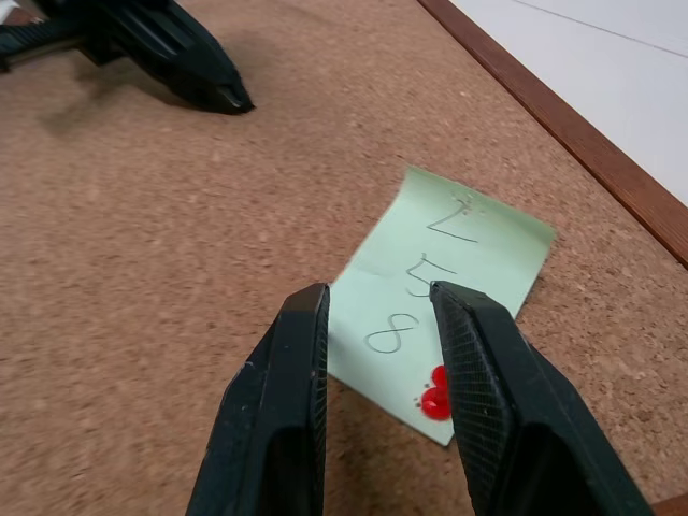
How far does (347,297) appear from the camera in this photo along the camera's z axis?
127 millimetres

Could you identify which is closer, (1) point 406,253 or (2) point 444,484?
(2) point 444,484

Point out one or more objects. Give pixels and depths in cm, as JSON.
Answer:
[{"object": "red pin", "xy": [435, 397], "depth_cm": 10.6}, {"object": "green note", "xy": [452, 268], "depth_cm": 13.3}]

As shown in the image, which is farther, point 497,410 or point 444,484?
point 444,484

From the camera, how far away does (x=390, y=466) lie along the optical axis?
0.318ft

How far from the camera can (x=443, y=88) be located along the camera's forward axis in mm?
206

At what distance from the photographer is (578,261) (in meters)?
0.134

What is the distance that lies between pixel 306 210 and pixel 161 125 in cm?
9.2

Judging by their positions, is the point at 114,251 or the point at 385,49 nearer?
the point at 114,251

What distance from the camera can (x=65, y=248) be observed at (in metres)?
0.145

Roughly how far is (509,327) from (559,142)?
132mm

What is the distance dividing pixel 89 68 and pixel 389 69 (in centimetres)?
16.6

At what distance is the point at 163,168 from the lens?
0.563 ft

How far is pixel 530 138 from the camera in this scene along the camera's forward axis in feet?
0.582

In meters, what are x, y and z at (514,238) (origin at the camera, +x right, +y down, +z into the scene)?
(0.058, -0.007, 0.140)

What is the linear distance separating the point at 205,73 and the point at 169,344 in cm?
12.5

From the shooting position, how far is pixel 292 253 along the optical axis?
0.458ft

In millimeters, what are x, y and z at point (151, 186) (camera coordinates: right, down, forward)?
(-73, -28, 164)
